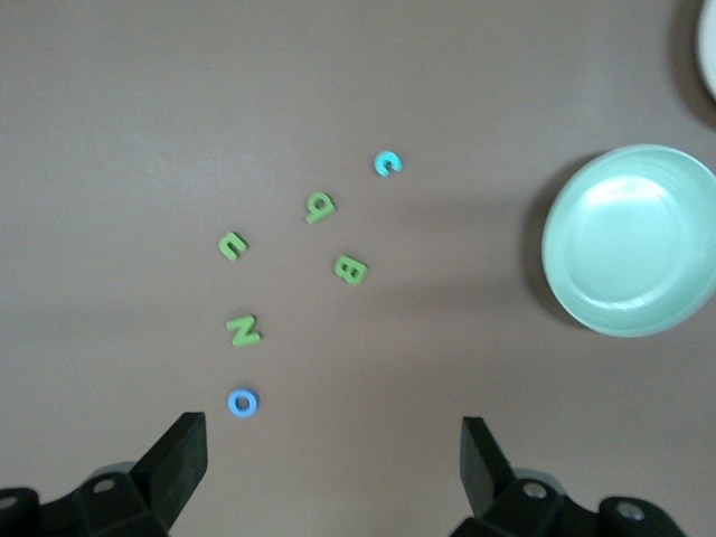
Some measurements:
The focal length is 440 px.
1. What's the distance between the gripper's fingertips and the green plate at (630, 237)?
Options: 25.1 centimeters | 44.0 centimeters | 14.3 centimeters
44.0 centimeters
2. Gripper pointing at the small green letter at (349, 269) with under 1.9 centimeters of offset from its axis?
Options: Yes | No
No
3. Robot, how far forward along the approach axis is the small green letter at (349, 269) from your fingertips?
Options: 30.8 centimeters | 16.2 centimeters
30.8 centimeters
